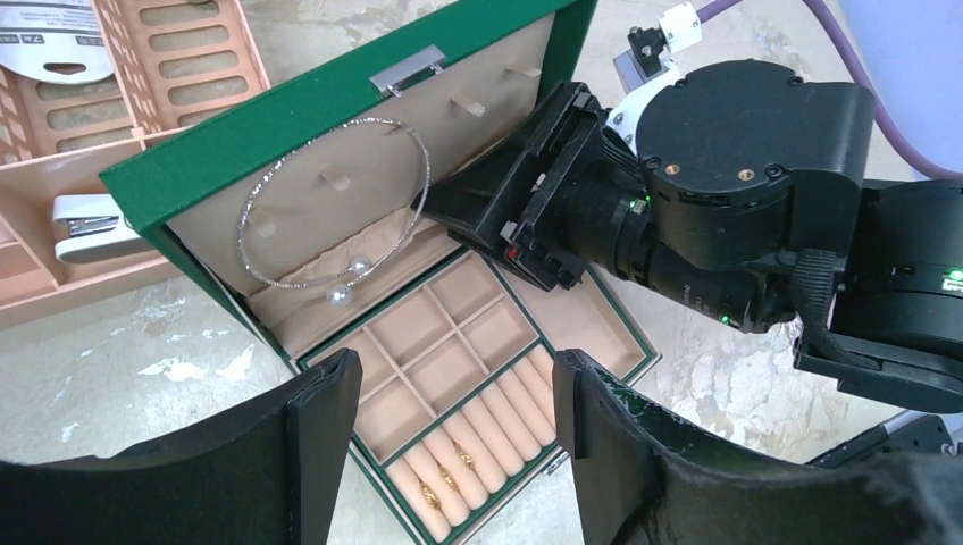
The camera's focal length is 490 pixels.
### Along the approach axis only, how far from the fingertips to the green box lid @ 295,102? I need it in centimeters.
9.0 cm

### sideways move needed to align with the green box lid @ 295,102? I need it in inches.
Left by 2.5 in

